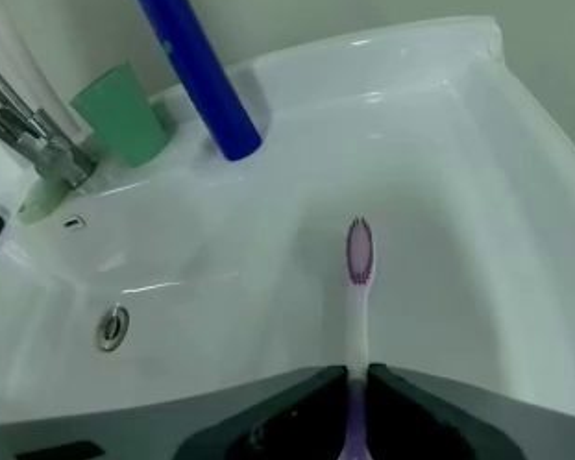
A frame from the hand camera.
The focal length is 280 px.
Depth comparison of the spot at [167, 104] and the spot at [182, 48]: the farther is the spot at [167, 104].
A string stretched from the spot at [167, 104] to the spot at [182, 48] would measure one hundred twenty-nine millimetres.
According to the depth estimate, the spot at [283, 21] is three hundred thirty millimetres from the camera.
